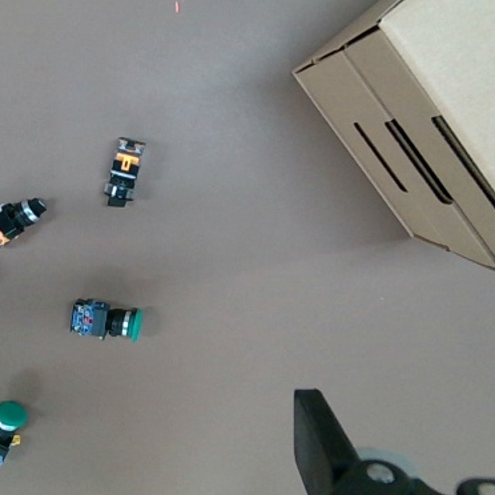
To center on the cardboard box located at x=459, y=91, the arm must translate right.
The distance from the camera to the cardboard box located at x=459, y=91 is 33.6 centimeters.
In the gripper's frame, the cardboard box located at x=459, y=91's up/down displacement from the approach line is 11.9 centimeters up.
